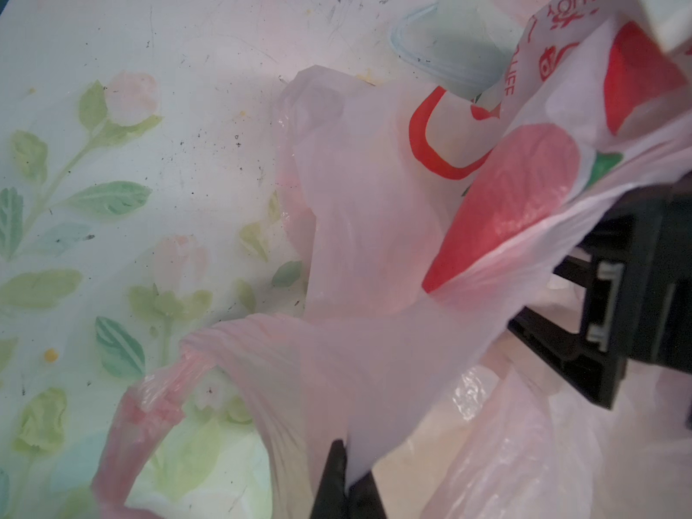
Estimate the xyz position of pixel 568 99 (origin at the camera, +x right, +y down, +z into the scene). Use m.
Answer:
(0.078, -0.052, 0.107)

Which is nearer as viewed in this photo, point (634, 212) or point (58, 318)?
point (634, 212)

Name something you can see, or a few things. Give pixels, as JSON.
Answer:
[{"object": "wrinkled red fruit", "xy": [506, 211]}]

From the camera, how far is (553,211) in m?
0.092

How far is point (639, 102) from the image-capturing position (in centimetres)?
10.2

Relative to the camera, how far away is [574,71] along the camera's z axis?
112mm

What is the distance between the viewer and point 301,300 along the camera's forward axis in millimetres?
217

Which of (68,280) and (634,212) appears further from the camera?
(68,280)

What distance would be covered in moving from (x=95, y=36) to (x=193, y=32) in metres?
0.075

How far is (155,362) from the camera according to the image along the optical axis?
19.3cm

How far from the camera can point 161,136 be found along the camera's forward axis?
23.5 centimetres

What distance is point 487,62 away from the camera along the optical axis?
0.302 m

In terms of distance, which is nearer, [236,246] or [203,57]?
[236,246]

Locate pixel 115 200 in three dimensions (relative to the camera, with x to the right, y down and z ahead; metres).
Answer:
(-0.170, -0.040, 0.217)

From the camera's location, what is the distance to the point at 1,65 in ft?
0.760

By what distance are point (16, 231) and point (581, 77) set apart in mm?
329

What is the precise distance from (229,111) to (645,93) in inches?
9.96

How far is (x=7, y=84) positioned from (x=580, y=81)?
36.5cm
